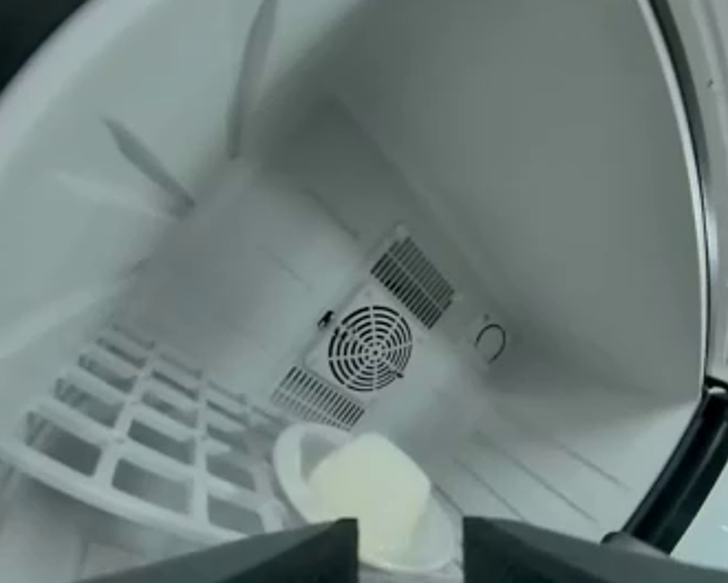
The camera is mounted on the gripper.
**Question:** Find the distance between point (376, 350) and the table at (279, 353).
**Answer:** table not found

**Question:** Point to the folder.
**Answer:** not in view

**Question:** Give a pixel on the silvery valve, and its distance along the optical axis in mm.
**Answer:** not in the image

**Question:** Does the photo show a round fan? (Y/N)
**Answer:** Y

